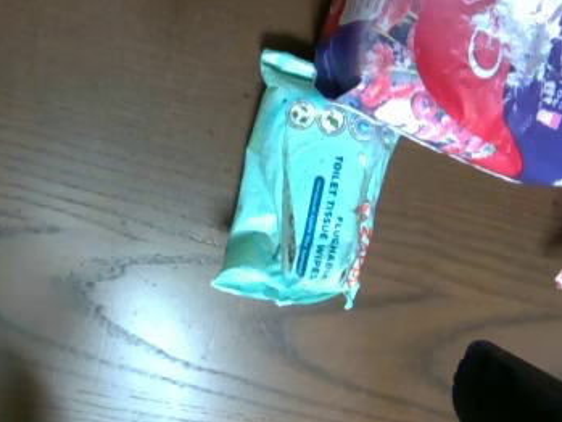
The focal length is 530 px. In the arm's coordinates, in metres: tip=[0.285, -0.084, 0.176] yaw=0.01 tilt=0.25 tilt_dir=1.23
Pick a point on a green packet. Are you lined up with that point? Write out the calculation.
Green packet: pixel (318, 155)
Spot straight below the gripper: (173, 170)
Error right in the image ~ 0.068 m
Error up in the image ~ 0.014 m
Image right, in the arm's axes = (cos(yaw), sin(yaw)) = (cos(0.01), sin(0.01)) = (1.000, 0.010)
Image up, in the arm's axes = (-sin(yaw), cos(yaw)) = (-0.010, 1.000)
Move = error right * image right + error up * image up = 0.068 * (1.000, 0.010) + 0.014 * (-0.010, 1.000) = (0.068, 0.015) m
Goal = tip + move = (0.285, -0.084) + (0.068, 0.015) = (0.353, -0.069) m
Length of the move = sqrt(0.068**2 + 0.015**2) = 0.070 m
Lined up (within 0.02 m)? 0.070 >= 0.02, so no
